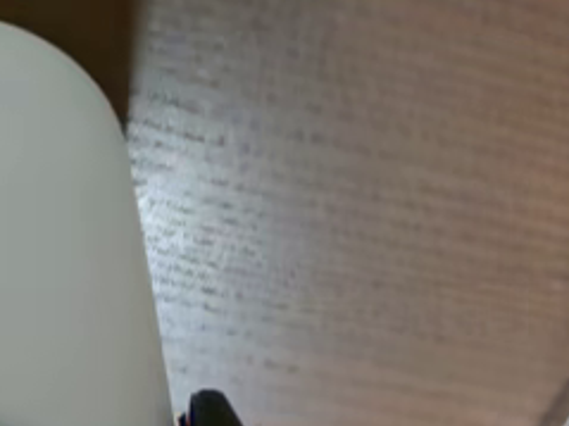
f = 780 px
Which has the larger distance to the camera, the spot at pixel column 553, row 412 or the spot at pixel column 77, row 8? the spot at pixel column 553, row 412
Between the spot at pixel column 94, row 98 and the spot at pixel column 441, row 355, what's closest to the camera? the spot at pixel column 94, row 98
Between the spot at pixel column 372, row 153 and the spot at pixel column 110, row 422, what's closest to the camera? the spot at pixel column 110, row 422
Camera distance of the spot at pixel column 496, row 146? 15.4 cm
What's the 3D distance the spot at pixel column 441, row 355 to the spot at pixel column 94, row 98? 10.6 cm
